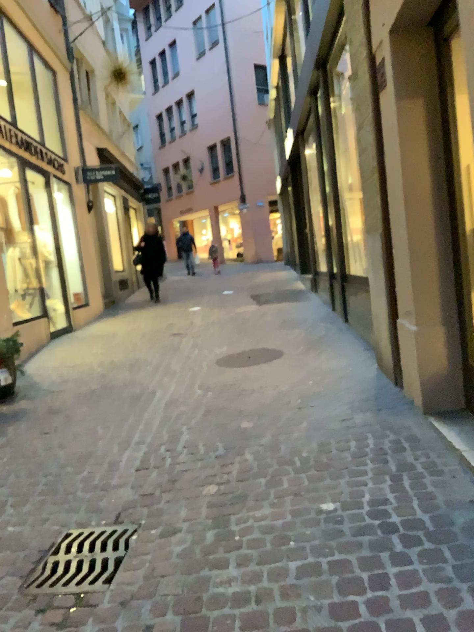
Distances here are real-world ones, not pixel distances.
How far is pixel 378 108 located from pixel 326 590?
3059 mm

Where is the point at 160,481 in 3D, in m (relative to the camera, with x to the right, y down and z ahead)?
(-0.41, 0.94, 2.89)

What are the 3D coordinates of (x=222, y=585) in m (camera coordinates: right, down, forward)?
(-0.05, 1.02, 1.95)

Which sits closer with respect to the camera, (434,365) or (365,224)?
(434,365)

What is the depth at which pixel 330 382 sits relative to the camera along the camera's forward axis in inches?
163

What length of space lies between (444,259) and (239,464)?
169 cm

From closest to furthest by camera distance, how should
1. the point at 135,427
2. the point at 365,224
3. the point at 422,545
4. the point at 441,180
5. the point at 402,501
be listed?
the point at 422,545, the point at 402,501, the point at 441,180, the point at 135,427, the point at 365,224

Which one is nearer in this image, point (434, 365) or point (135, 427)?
point (434, 365)

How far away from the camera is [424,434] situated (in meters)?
2.94

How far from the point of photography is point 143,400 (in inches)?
173

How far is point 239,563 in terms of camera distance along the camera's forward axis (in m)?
2.06

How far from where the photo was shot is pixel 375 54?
3.43 meters

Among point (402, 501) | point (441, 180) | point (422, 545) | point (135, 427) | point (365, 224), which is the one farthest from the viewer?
point (365, 224)

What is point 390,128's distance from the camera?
10.7 feet

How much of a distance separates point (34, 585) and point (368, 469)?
1593 mm

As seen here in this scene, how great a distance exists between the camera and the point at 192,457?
10.3 ft

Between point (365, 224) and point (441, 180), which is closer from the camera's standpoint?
point (441, 180)

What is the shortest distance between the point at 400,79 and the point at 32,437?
337 centimetres

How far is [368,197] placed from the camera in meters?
4.12

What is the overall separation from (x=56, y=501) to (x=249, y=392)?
1.78 metres

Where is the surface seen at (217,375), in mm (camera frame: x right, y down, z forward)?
(-170, 603, 4824)

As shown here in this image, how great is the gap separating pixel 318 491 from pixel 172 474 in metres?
0.87

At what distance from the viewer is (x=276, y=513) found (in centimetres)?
238
